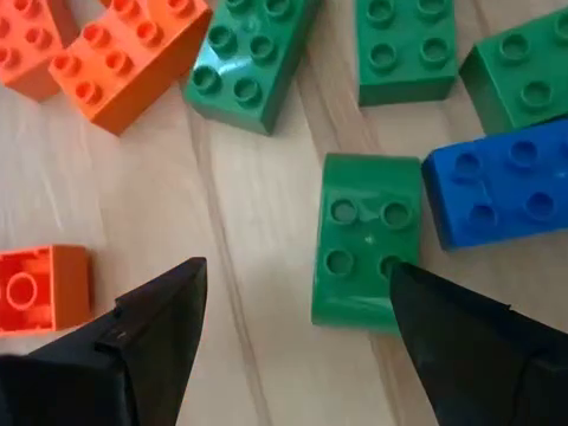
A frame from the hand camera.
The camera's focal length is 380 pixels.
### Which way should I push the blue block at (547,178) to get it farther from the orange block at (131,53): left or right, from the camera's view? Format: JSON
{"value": "right"}

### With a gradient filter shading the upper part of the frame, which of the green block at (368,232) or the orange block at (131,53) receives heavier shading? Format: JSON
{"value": "the orange block"}

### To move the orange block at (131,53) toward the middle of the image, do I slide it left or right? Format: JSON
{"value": "right"}

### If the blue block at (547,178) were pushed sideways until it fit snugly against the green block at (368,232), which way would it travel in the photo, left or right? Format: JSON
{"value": "left"}

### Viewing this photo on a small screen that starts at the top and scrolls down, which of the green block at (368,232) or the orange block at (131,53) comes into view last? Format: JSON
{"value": "the green block"}

